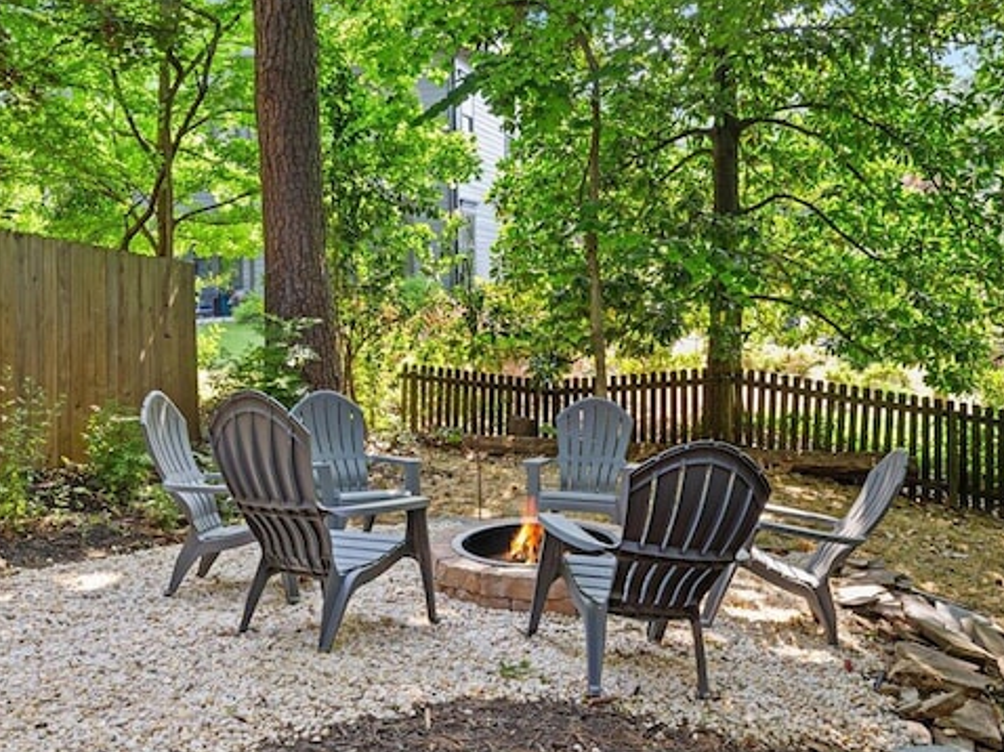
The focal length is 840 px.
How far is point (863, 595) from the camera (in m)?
4.43
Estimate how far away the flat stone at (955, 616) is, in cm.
421.1
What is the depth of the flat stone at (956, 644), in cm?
382.0
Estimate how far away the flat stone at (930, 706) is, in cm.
316.6
